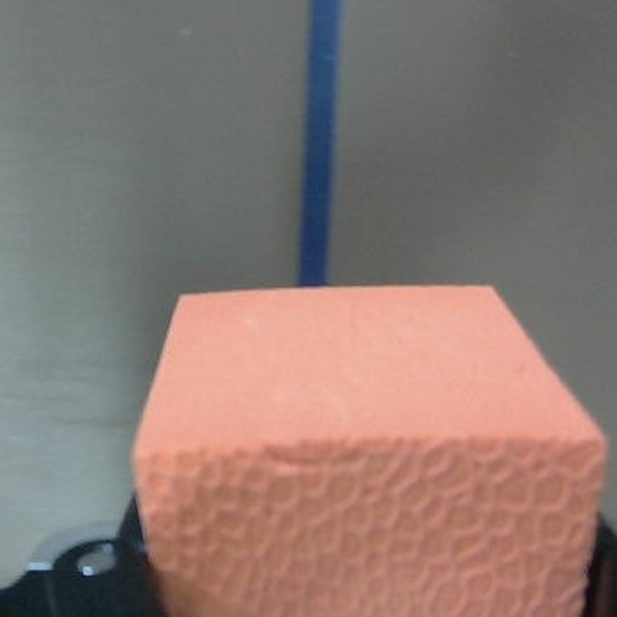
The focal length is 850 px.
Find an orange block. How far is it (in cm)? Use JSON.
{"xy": [370, 471], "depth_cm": 12.0}
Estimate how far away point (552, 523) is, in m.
0.117
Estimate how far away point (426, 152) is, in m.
0.274
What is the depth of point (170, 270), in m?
0.280
